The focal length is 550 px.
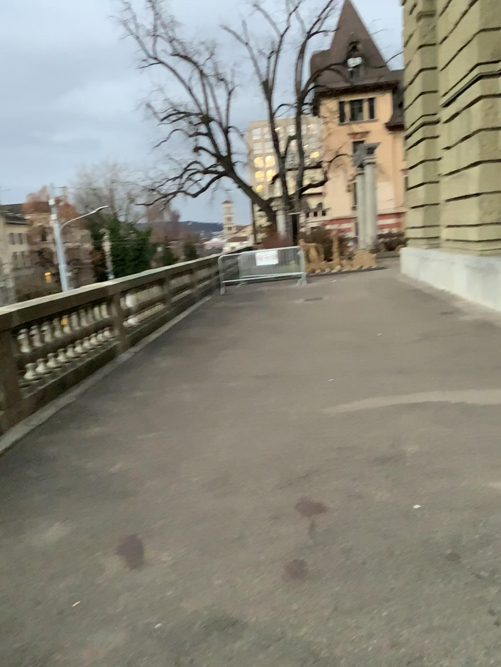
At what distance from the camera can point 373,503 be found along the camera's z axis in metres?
2.97

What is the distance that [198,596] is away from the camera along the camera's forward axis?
2.38 meters

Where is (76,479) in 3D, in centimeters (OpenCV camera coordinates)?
(-121, 107, 384)

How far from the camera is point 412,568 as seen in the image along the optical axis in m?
2.38

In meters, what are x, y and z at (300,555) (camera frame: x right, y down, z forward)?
(0.24, 1.07, 2.58)

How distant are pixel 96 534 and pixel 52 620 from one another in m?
0.67

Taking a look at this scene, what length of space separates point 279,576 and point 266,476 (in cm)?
105

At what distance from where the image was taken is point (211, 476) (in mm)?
3584

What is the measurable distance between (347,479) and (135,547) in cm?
127

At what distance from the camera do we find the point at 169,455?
4.05 m

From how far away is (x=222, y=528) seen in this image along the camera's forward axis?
114 inches

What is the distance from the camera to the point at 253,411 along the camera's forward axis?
478cm

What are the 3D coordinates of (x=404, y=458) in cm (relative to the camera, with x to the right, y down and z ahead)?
(98, 84, 348)

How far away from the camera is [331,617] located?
7.00 feet

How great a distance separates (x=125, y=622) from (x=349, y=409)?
8.81 feet

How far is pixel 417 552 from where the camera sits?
248 centimetres
